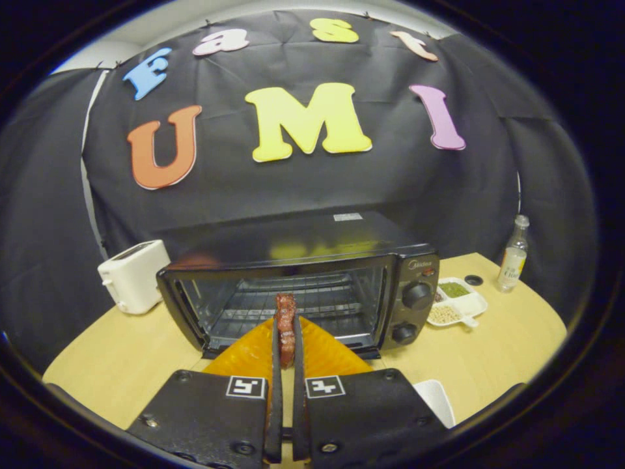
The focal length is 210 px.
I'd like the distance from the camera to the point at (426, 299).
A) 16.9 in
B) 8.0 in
B)
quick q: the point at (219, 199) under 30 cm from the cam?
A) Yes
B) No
B)
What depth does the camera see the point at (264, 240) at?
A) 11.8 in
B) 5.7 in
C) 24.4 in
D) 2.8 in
A)
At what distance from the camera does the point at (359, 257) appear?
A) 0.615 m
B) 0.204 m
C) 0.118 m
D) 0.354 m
B)
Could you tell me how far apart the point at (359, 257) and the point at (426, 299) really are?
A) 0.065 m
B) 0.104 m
B)
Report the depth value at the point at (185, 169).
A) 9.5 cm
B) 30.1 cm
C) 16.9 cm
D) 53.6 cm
D)
